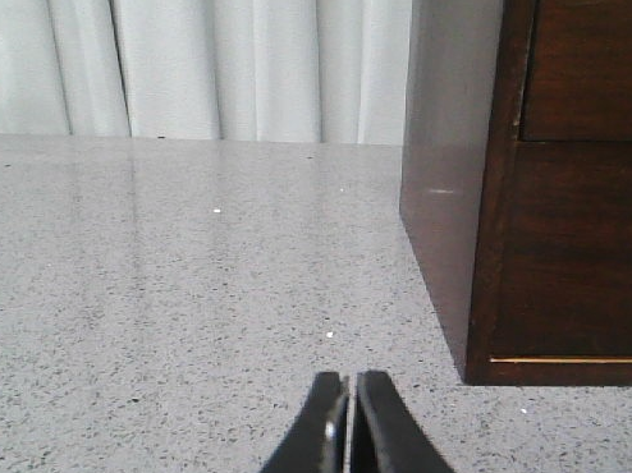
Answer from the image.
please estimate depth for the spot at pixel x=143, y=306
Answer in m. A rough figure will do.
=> 0.37 meters.
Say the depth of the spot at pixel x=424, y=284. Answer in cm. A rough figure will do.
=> 39 centimeters.
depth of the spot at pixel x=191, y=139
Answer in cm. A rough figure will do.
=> 76 centimeters.
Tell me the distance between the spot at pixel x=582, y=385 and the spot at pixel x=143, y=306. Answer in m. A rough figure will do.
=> 0.24 meters.
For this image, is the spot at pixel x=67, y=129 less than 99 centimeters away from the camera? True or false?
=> True.
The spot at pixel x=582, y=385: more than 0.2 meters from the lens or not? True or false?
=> True.
